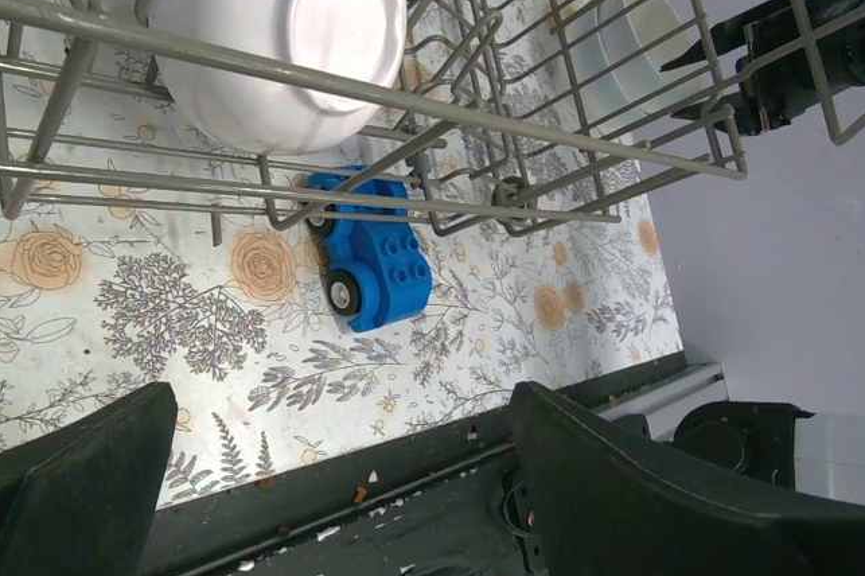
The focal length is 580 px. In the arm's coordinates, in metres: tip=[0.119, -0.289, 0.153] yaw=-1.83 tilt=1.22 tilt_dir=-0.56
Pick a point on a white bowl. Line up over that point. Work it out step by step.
White bowl: pixel (328, 28)
Spot straight below the gripper: (146, 415)
Gap right in the picture: about 0.014 m
Gap up in the picture: about 0.136 m
Picture right, in the arm's axes = (cos(yaw), sin(yaw)) = (cos(-1.83), sin(-1.83)) = (-0.256, -0.967)
Picture up, in the arm's axes = (-sin(yaw), cos(yaw)) = (0.967, -0.256)
Move = gap right * picture right + gap up * picture up = 0.014 * (-0.256, -0.967) + 0.136 * (0.967, -0.256) = (0.128, -0.048) m
Target = tip + move = (0.119, -0.289) + (0.128, -0.048) = (0.247, -0.337) m
Length of the move = sqrt(0.128^2 + (-0.048)^2) = 0.137 m
Lined up before the move (within 0.02 m)? 0.137 >= 0.02, so no
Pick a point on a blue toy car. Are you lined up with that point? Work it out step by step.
Blue toy car: pixel (377, 284)
Spot straight below the gripper: (146, 415)
Gap right in the picture: about 0.108 m
Gap up in the picture: about 0.074 m
Picture right, in the arm's axes = (cos(yaw), sin(yaw)) = (cos(-1.83), sin(-1.83)) = (-0.256, -0.967)
Picture up, in the arm's axes = (-sin(yaw), cos(yaw)) = (0.967, -0.256)
Move = gap right * picture right + gap up * picture up = 0.108 * (-0.256, -0.967) + 0.074 * (0.967, -0.256) = (0.044, -0.123) m
Target = tip + move = (0.119, -0.289) + (0.044, -0.123) = (0.163, -0.412) m
Length of the move = sqrt(0.044^2 + (-0.123)^2) = 0.131 m
Lined up (within 0.02 m)? 0.131 >= 0.02, so no
